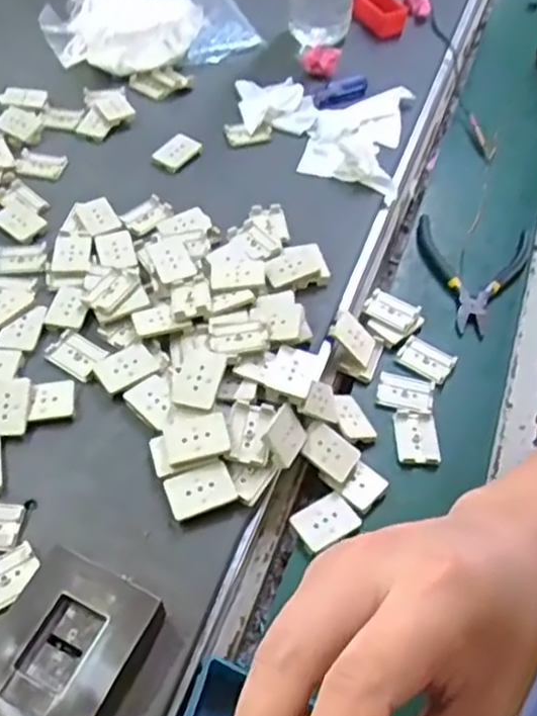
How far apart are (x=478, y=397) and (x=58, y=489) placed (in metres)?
0.293

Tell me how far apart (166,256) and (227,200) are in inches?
4.70

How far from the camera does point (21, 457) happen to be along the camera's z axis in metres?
0.420

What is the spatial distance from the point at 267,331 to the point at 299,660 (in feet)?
0.924

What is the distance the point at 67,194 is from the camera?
552 millimetres

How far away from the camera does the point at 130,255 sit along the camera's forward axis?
51.4 centimetres

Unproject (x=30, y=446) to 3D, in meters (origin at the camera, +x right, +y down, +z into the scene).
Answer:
(-0.146, 0.054, 0.425)

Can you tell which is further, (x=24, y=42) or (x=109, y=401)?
(x=24, y=42)

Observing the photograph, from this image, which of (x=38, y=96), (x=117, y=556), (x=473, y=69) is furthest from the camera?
(x=473, y=69)

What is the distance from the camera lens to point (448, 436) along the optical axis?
0.481m

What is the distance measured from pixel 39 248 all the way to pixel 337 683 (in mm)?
419

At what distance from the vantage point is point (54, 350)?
0.465 meters

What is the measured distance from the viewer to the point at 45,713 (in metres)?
0.316

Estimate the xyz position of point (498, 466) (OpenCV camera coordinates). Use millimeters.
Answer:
(148, 71, 467)

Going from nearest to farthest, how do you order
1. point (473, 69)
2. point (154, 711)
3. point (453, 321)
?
point (154, 711)
point (453, 321)
point (473, 69)

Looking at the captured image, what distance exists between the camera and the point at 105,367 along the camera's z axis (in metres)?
0.448

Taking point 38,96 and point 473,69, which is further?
point 473,69

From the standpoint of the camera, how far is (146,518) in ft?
1.312

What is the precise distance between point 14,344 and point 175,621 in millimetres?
211

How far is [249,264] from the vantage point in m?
0.496

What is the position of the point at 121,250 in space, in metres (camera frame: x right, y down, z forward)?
(-0.109, -0.080, 0.515)

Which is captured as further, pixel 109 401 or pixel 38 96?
pixel 38 96

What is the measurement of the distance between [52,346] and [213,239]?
144 mm
